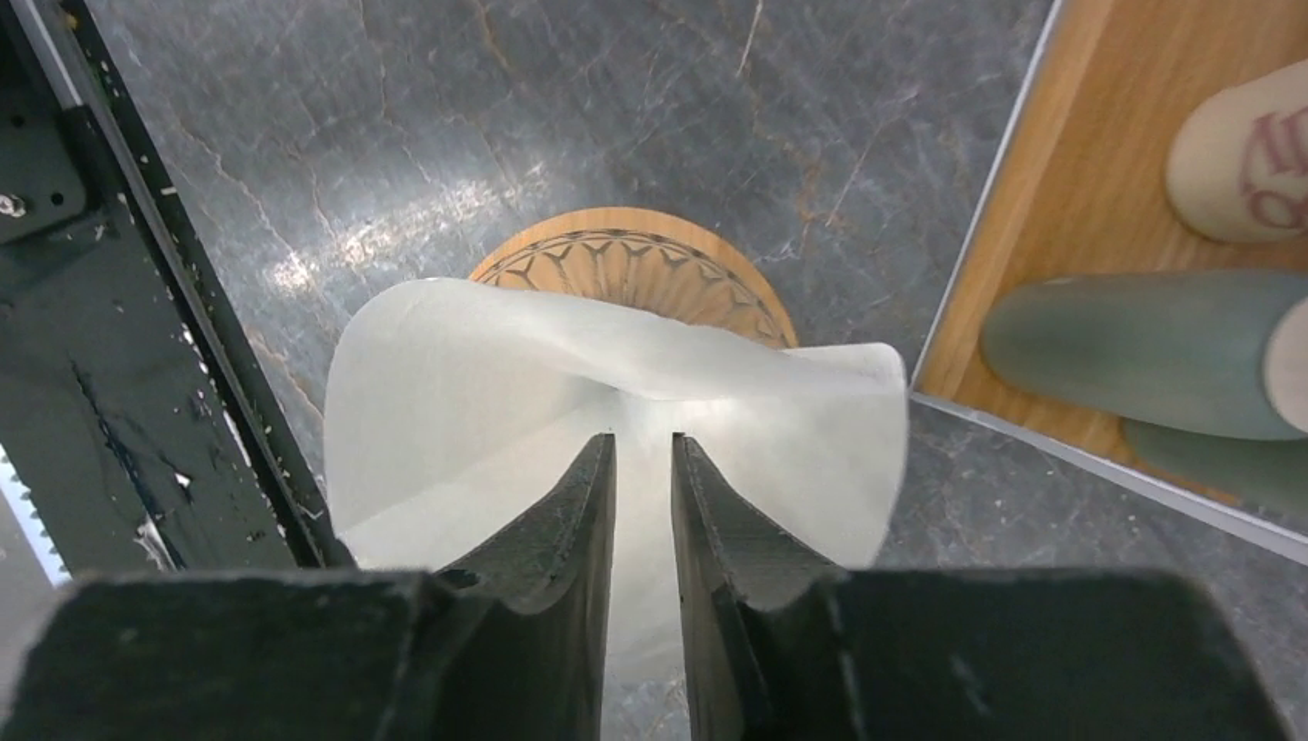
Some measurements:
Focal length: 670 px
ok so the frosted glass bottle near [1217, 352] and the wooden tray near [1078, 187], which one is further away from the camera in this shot the wooden tray
